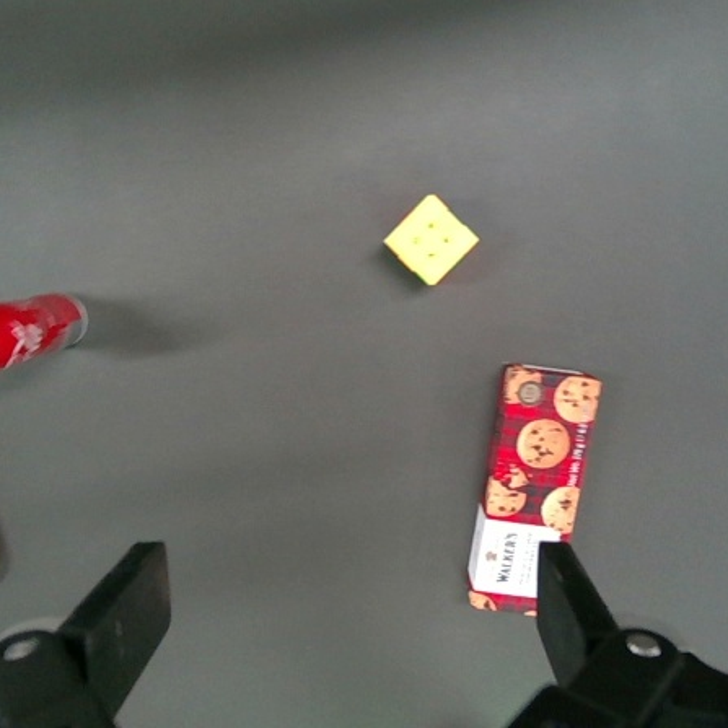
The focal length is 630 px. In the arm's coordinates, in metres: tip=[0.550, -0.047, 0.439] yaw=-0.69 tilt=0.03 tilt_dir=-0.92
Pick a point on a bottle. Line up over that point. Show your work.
Bottle: pixel (0, 333)
Going straight down, the gripper lands at: (365, 330)
Offset right in the image ≈ -0.275 m
Offset up in the image ≈ 0.019 m
Image right, in the arm's axes = (cos(yaw), sin(yaw)) = (cos(-0.69), sin(-0.69)) = (0.771, -0.637)
Image up, in the arm's axes = (-sin(yaw), cos(yaw)) = (0.637, 0.771)
Move = offset right × image right + offset up × image up = -0.275 × (0.771, -0.637) + 0.019 × (0.637, 0.771) = (-0.200, 0.190) m
Target = tip + move = (0.550, -0.047) + (-0.200, 0.190) = (0.350, 0.143) m
Distance to move = √((-0.200)² + 0.190²) = 0.276 m
Lined up before moving (within 0.02 m)? 0.276 ≥ 0.02, so no
